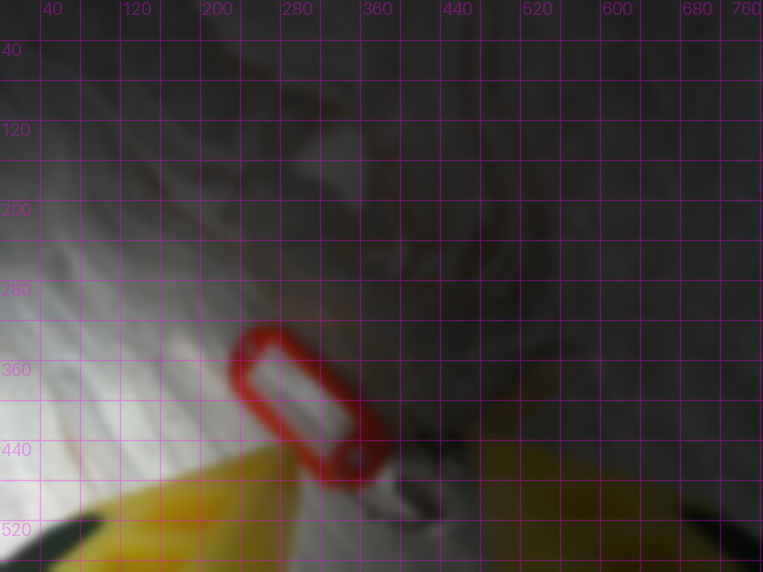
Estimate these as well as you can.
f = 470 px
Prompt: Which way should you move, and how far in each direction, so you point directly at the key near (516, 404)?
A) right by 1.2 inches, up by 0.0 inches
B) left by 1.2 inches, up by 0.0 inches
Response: A) right by 1.2 inches, up by 0.0 inches

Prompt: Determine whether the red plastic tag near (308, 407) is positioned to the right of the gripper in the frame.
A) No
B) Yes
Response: A) No

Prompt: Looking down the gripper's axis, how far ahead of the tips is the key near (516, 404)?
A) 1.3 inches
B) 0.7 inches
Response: B) 0.7 inches

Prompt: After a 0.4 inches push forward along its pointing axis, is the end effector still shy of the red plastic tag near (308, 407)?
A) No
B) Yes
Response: B) Yes

